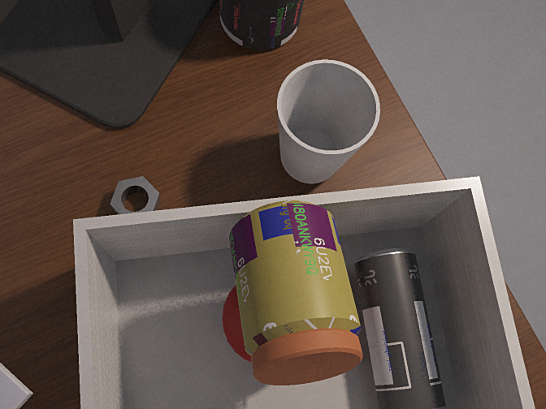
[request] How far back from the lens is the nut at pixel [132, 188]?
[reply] 53.6 centimeters
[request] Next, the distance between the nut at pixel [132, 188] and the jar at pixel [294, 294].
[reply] 23.1 centimeters
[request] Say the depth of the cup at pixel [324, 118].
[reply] 55.3 centimeters
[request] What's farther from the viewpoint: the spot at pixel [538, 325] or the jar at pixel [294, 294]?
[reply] The spot at pixel [538, 325]
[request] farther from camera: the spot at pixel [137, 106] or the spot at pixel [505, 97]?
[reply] The spot at pixel [505, 97]
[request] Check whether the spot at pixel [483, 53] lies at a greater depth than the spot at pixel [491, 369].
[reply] Yes
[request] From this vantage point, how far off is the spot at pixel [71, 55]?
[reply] 57.3 centimeters
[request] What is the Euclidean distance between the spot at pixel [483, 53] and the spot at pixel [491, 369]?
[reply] 145.5 centimeters
